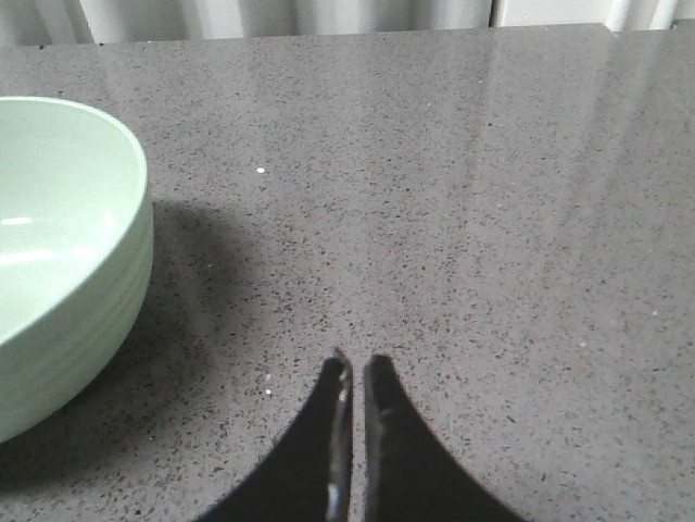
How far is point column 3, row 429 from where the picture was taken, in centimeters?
20 centimeters from the camera.
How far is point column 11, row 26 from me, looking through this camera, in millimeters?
It's about 589 millimeters away.
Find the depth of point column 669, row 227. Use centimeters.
Looks like 34 centimeters.
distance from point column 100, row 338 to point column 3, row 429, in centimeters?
About 5 centimeters apart.
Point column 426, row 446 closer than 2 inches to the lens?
No
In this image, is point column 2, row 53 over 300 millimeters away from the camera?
Yes
